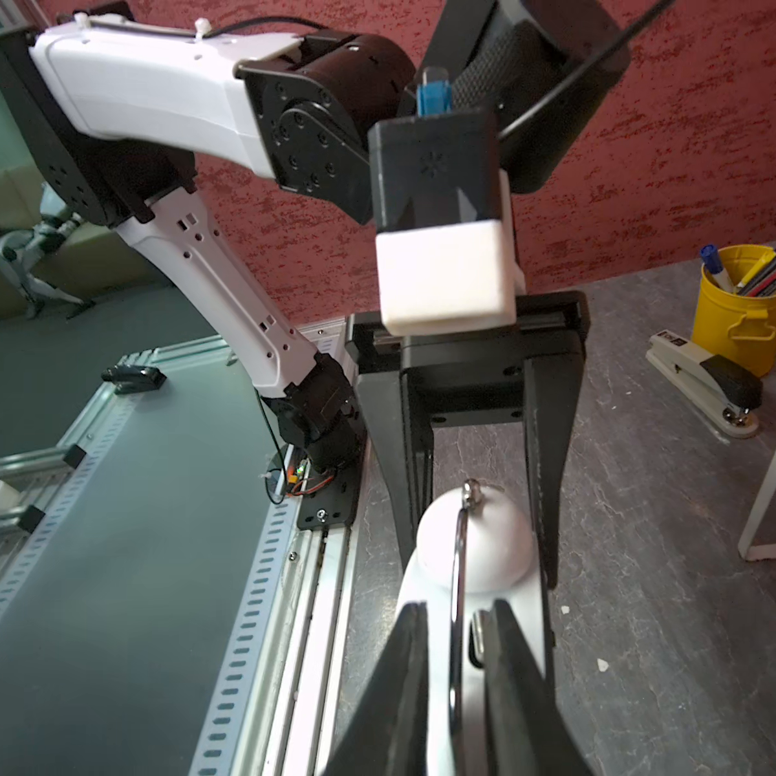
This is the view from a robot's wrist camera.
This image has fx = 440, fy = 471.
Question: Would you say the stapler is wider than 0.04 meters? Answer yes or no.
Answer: yes

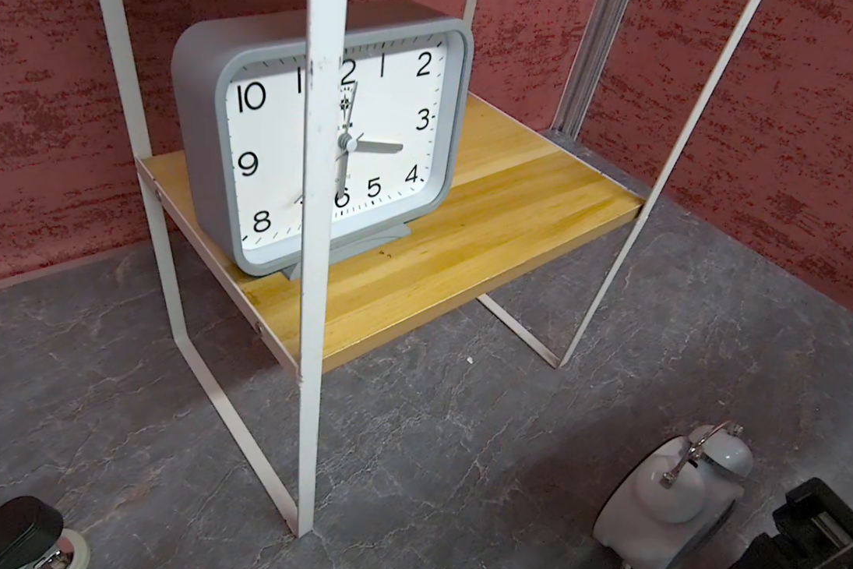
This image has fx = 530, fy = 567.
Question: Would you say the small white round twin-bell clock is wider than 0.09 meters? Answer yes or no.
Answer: no

